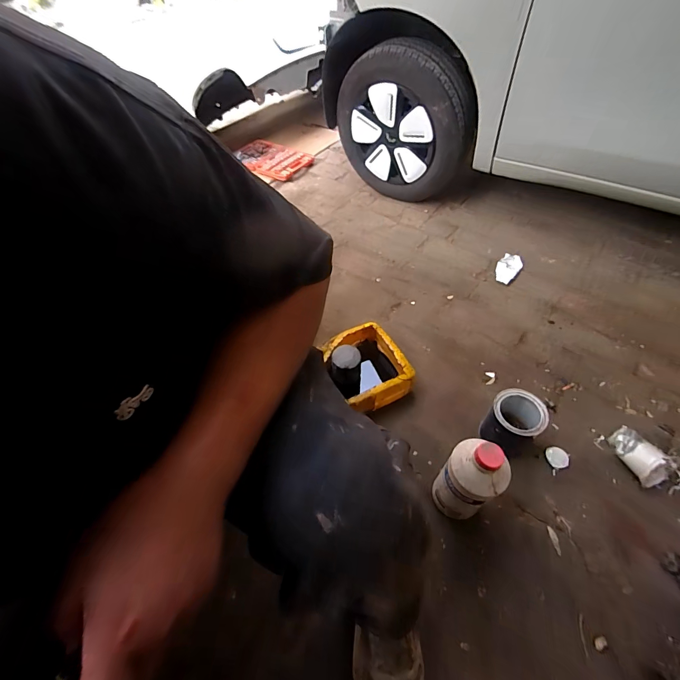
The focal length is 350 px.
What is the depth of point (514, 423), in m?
0.718
